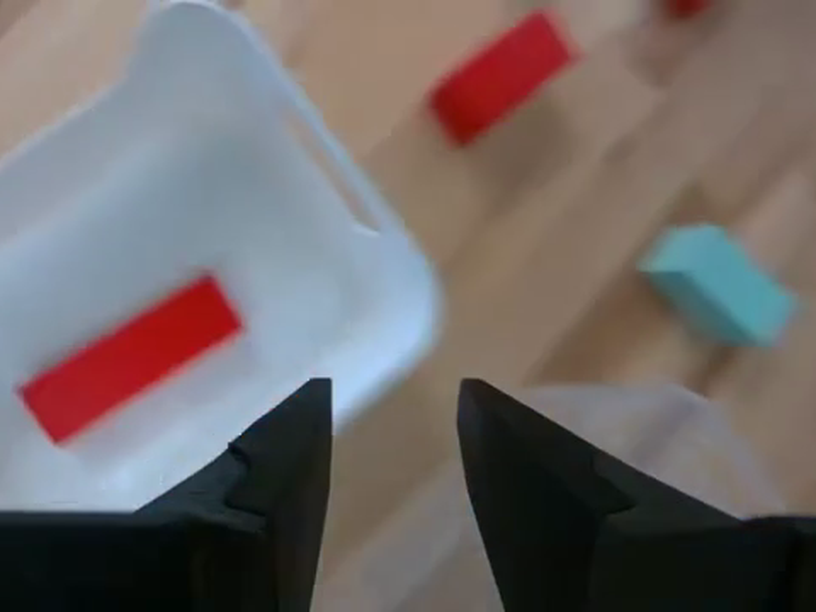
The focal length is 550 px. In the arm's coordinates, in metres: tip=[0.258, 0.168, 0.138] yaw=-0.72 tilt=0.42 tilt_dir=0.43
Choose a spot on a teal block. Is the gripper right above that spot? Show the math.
Teal block: at (726, 296)
Going straight down, the gripper lands at: (319, 361)
Gap right in the image ≈ 0.200 m
Gap up in the image ≈ 0.030 m
Image right, in the arm's axes = (cos(yaw), sin(yaw)) = (cos(-0.72), sin(-0.72)) = (0.752, -0.659)
Image up, in the arm's axes = (-sin(yaw), cos(yaw)) = (0.659, 0.752)
Move = gap right · image right + gap up · image up = 0.200 · (0.752, -0.659) + 0.030 · (0.659, 0.752) = (0.170, -0.109) m
New position = tip + move = (0.258, 0.168) + (0.170, -0.109) = (0.428, 0.059) m
Distance to move = √(0.170² + (-0.109)²) = 0.202 m
Lined up (within 0.02 m)? 0.202 ≥ 0.02, so no
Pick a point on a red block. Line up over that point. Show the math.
Red block: at (75, 391)
Going straight down, the gripper lands at: (319, 361)
Gap right in the image ≈ -0.106 m
Gap up in the image ≈ -0.012 m
Image right, in the arm's axes = (cos(yaw), sin(yaw)) = (cos(-0.72), sin(-0.72)) = (0.752, -0.659)
Image up, in the arm's axes = (-sin(yaw), cos(yaw)) = (0.659, 0.752)
Move = gap right · image right + gap up · image up = -0.106 · (0.752, -0.659) + (-0.012) · (0.659, 0.752) = (-0.088, 0.061) m
New position = tip + move = (0.258, 0.168) + (-0.088, 0.061) = (0.170, 0.229) m
Distance to move = √((-0.088)² + 0.061²) = 0.107 m
Lined up to begin with (within 0.02 m)? 0.107 ≥ 0.02, so no
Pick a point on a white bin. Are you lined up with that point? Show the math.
White bin: at (192, 177)
Going straight down, the gripper lands at: (319, 361)
Gap right in the image ≈ -0.058 m
Gap up in the image ≈ 0.084 m
Image right, in the arm's axes = (cos(yaw), sin(yaw)) = (cos(-0.72), sin(-0.72)) = (0.752, -0.659)
Image up, in the arm's axes = (-sin(yaw), cos(yaw)) = (0.659, 0.752)
Move = gap right · image right + gap up · image up = -0.058 · (0.752, -0.659) + 0.084 · (0.659, 0.752) = (0.012, 0.101) m
New position = tip + move = (0.258, 0.168) + (0.012, 0.101) = (0.270, 0.269) m
Distance to move = √(0.012² + 0.101²) = 0.102 m
Lined up (within 0.02 m)? 0.102 ≥ 0.02, so no
